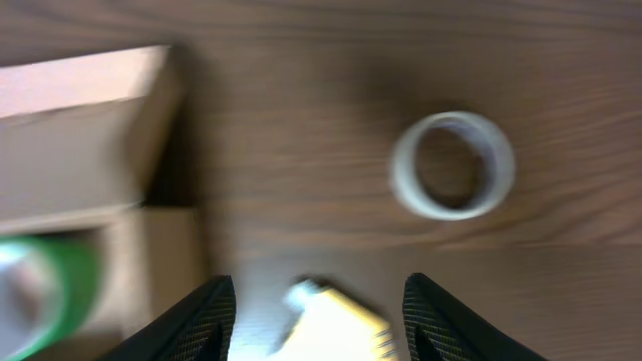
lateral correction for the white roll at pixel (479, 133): Right
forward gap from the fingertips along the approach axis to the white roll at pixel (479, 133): 20.4 centimetres
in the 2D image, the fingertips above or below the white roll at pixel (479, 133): Below
